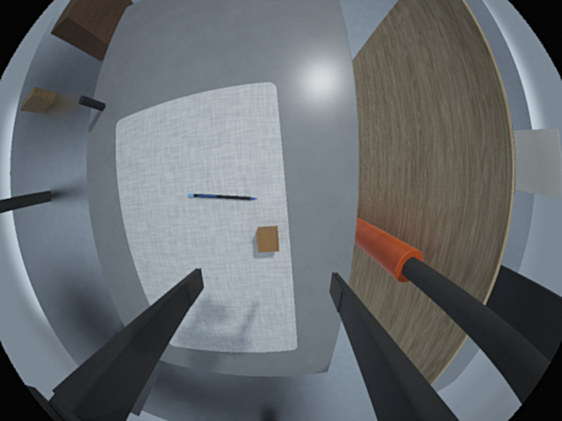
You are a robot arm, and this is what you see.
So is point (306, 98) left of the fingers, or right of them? right
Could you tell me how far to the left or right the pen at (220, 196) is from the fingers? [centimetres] 10.1 to the left
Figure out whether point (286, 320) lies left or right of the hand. right
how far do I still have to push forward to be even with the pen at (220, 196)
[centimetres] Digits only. 22.5
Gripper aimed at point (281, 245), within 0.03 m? no
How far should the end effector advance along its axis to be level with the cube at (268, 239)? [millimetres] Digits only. 199
